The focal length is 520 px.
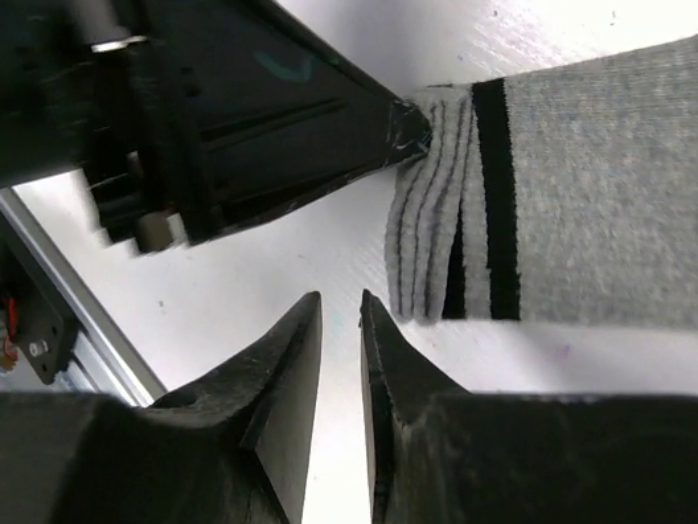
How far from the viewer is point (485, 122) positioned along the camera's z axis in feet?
0.555

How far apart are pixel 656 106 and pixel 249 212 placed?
0.117m

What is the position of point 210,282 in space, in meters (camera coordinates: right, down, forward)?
(-0.071, 0.010, 0.269)

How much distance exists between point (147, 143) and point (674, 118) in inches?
5.45

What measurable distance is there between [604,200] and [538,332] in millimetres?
49

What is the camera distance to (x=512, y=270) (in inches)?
6.84

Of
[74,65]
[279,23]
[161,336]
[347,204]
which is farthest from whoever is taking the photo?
[161,336]

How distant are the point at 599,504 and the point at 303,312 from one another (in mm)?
99

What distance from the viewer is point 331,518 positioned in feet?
0.819

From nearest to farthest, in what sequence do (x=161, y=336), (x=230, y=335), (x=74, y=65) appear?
1. (x=74, y=65)
2. (x=230, y=335)
3. (x=161, y=336)

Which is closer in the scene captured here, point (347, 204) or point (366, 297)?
point (366, 297)

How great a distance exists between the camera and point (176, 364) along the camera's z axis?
11.88 inches

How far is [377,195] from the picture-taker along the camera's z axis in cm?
20.0

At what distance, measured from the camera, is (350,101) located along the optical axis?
154mm

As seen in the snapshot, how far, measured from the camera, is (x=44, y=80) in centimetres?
10.5

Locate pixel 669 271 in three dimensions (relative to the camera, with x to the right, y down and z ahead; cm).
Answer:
(9.3, 0.3, 14.8)

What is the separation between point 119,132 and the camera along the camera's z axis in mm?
113

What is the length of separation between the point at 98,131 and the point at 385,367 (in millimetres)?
79

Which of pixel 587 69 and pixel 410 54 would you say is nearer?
pixel 587 69

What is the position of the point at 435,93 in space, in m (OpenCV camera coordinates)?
(0.029, -0.057, 0.174)

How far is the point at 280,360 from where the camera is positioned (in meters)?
0.096

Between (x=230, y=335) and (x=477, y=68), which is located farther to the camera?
(x=230, y=335)

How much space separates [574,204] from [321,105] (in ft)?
0.273
